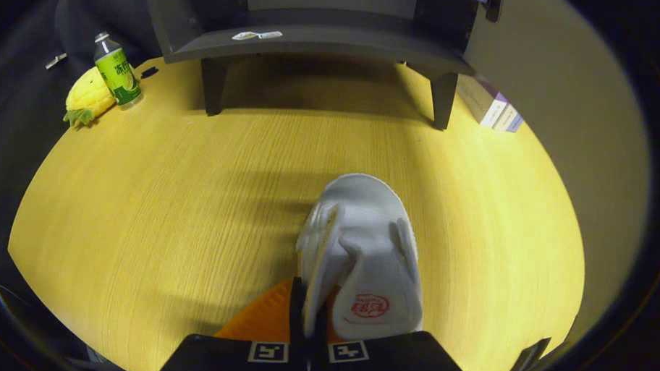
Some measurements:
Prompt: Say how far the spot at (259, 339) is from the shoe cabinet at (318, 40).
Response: 262 millimetres

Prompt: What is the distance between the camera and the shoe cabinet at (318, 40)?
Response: 190 millimetres

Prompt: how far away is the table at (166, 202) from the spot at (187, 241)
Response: 60 millimetres

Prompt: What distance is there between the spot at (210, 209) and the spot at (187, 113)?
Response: 195 millimetres

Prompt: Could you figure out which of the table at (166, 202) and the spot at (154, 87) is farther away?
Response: The spot at (154, 87)

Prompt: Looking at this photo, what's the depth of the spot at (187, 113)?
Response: 293 millimetres

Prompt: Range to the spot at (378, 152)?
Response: 268 millimetres

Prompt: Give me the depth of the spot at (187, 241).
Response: 191 millimetres

